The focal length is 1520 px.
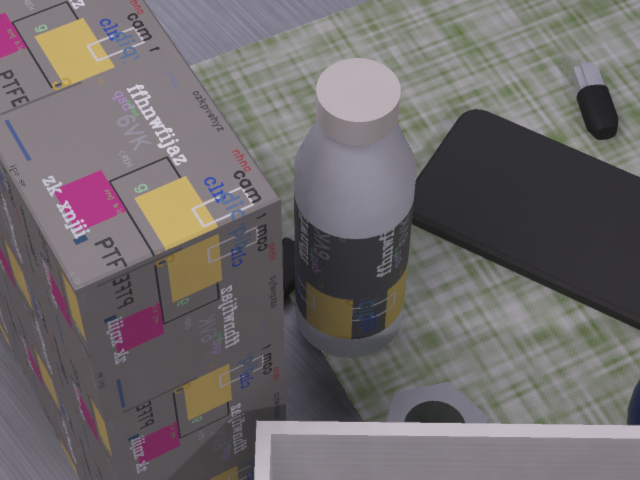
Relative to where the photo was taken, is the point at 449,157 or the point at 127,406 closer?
the point at 127,406

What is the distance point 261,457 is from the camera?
482 millimetres

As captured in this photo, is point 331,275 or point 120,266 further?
point 331,275

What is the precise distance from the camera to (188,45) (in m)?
0.748

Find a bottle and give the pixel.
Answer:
(353, 212)

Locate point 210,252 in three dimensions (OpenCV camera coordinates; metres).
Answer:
(-0.030, 0.003, 0.421)

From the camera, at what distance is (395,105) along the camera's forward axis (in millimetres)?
534

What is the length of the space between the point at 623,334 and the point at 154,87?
28.7cm

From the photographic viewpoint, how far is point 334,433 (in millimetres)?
487

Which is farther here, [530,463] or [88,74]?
[530,463]

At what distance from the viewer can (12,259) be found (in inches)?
19.79

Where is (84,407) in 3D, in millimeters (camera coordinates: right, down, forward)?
(-76, 54, 491)

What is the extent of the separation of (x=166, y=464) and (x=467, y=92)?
0.974 ft

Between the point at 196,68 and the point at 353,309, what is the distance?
0.183m

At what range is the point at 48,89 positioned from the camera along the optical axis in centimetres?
44.1

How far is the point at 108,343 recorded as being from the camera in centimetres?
42.9

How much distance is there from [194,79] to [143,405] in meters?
0.101

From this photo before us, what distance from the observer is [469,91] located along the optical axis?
2.395 feet
